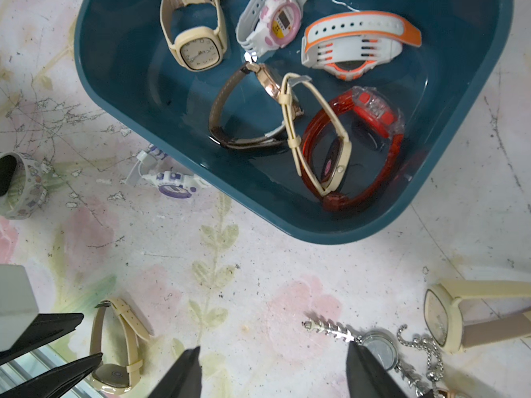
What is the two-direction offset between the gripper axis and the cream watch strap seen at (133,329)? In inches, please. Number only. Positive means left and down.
+4.9, +4.2

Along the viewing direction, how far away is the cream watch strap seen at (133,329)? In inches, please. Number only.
9.4

